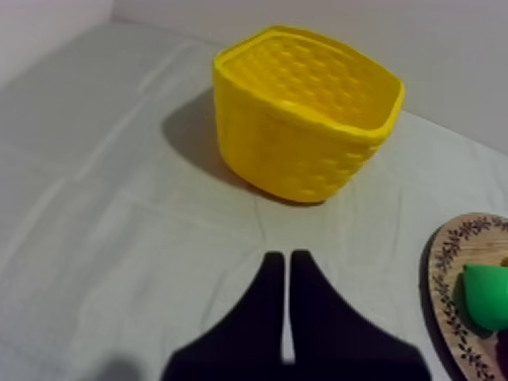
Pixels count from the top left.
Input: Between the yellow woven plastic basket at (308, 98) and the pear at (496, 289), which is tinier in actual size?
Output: the pear
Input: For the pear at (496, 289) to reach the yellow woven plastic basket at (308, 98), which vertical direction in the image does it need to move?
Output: up
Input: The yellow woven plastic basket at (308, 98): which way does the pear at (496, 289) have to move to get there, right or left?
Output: left
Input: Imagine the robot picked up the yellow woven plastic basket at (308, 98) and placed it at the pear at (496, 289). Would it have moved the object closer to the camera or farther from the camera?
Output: closer
